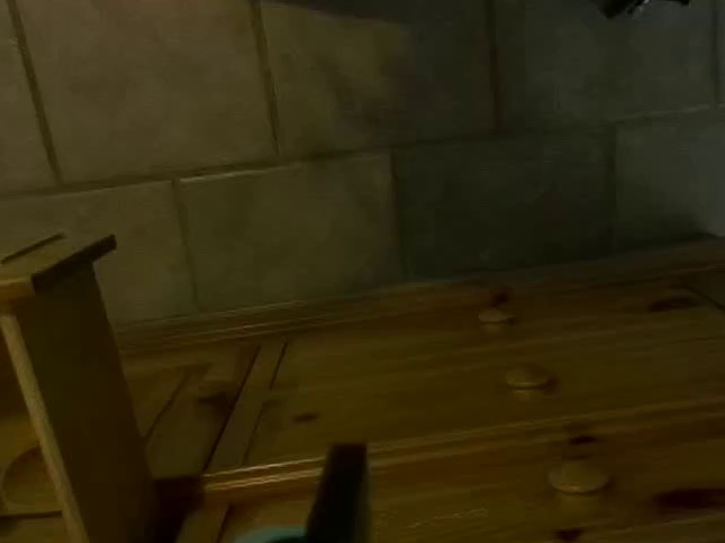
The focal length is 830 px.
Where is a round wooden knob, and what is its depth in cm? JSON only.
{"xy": [578, 478], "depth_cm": 60.9}
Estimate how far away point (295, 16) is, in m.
1.105
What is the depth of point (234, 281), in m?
1.210
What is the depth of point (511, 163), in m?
1.189
